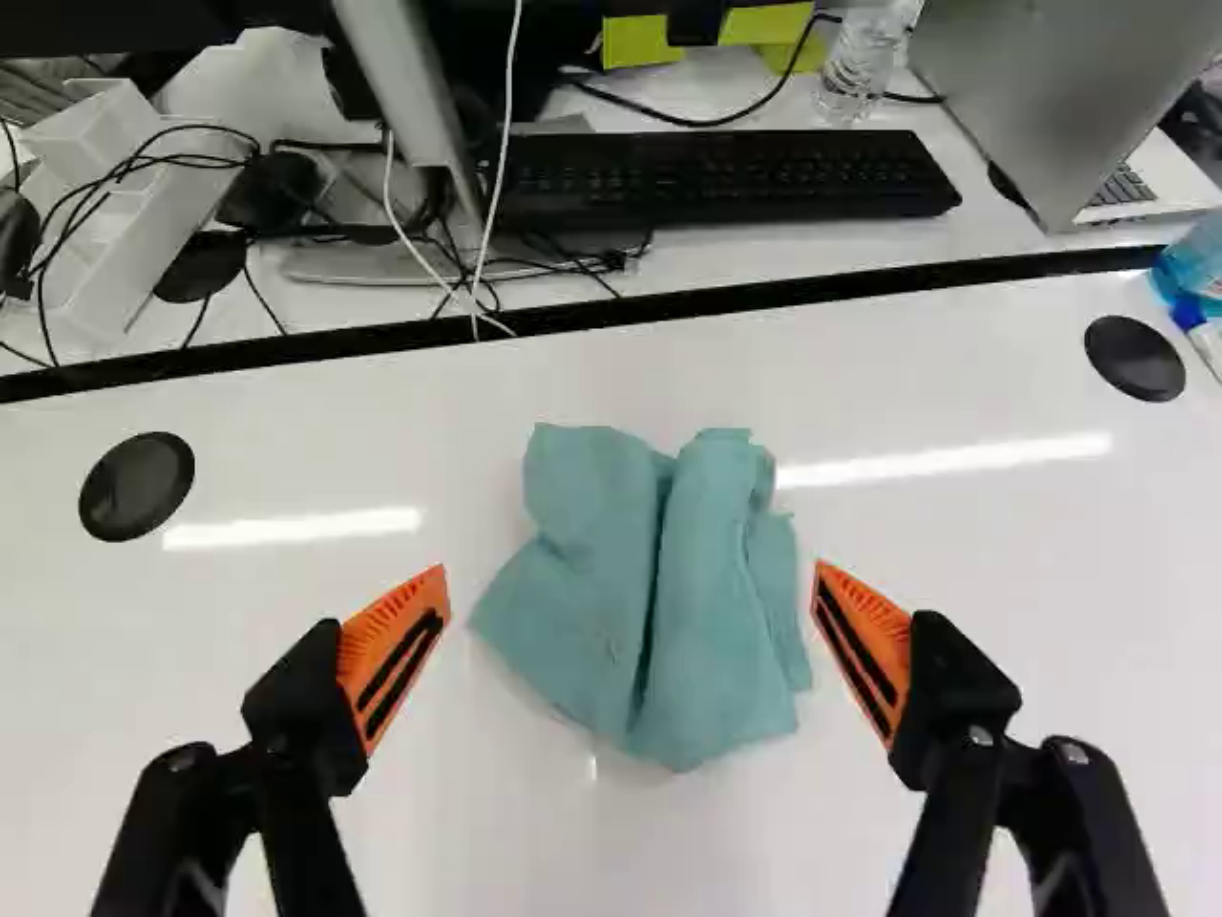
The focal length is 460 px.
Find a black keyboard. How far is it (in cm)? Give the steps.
Pixel: (716, 180)
Edge pixels: (506, 186), (947, 177)
Size in pixels = sqrt((947 - 506)^2 + (186 - 177)^2) = 441 px
Real size: about 41.7 cm
Distance = focal length * real size / size in pixels = 460 * 41.7 / 441 = 43.5 cm
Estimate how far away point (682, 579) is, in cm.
28.4
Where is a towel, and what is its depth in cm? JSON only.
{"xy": [661, 612], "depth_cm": 28.0}
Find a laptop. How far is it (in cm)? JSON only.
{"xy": [1070, 98], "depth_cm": 37.4}
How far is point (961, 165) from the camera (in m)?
0.471
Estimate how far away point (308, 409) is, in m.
0.355
